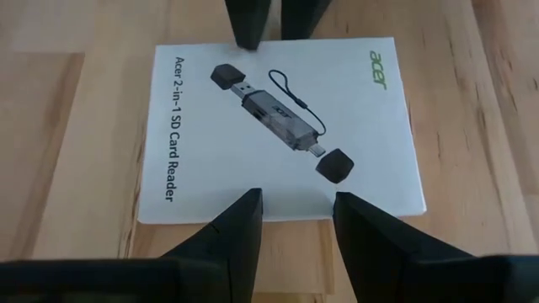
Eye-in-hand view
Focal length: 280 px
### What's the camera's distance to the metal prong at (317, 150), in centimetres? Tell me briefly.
The metal prong at (317, 150) has a depth from the camera of 10.9 cm.

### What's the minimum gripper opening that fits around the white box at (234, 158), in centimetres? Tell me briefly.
The estimated width of the white box at (234, 158) is 10.7 cm.

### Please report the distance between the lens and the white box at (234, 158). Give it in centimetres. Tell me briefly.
Seen from the camera, the white box at (234, 158) lies at a depth of 10.9 cm.

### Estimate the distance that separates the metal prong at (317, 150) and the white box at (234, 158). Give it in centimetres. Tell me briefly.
Straight-line distance, the metal prong at (317, 150) to the white box at (234, 158): 3.3 cm.

